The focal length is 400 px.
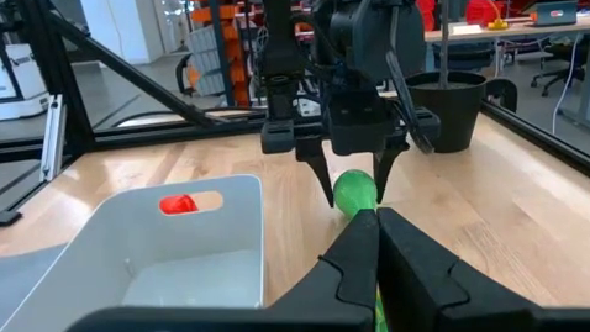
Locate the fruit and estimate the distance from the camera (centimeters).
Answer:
[356, 189], 41.7 centimeters

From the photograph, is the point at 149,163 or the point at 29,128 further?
the point at 29,128

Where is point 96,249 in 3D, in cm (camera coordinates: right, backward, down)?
(-15.4, -33.1, 6.6)

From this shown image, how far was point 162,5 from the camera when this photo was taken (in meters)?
5.123

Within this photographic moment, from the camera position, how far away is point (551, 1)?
2172 mm

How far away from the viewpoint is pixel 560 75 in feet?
10.628

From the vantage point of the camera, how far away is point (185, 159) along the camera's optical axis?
2.165ft

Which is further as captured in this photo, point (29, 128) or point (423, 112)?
point (29, 128)

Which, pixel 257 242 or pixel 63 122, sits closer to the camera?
pixel 257 242

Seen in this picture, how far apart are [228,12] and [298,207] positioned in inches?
96.62

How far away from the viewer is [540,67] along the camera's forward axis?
3.690 m

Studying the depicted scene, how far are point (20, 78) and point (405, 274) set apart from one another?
14.307ft

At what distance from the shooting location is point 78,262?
30.4 cm

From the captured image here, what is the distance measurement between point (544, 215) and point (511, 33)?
2.174 m

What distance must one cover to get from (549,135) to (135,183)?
596mm

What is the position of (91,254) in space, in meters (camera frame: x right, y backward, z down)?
(-0.154, -0.322, 0.068)

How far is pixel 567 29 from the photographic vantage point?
2.082 metres

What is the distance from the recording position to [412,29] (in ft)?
0.963
